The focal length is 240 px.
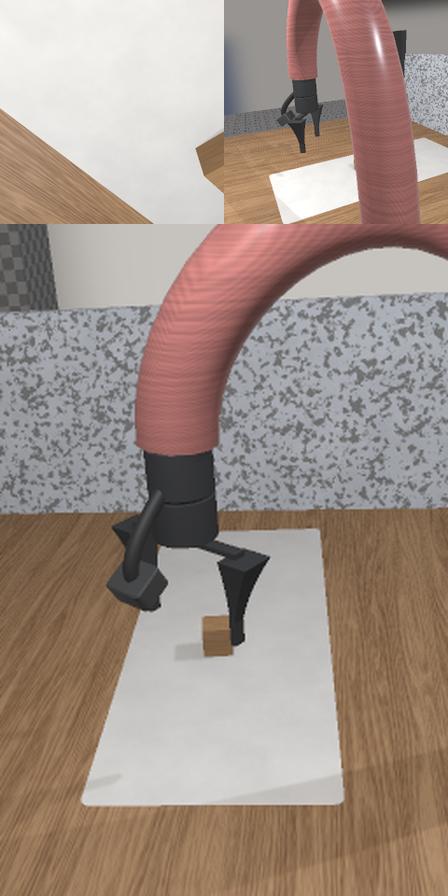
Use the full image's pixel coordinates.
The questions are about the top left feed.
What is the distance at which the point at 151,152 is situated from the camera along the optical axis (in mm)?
244

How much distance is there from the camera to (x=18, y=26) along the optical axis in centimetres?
17.6

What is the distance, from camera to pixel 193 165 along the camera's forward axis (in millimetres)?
252

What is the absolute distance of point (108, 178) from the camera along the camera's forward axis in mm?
271

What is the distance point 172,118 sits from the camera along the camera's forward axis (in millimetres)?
218

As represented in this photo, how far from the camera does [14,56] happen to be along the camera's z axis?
0.626 ft

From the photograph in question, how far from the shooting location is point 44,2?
0.17 m

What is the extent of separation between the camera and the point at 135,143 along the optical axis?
0.781 ft

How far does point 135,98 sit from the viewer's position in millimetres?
207
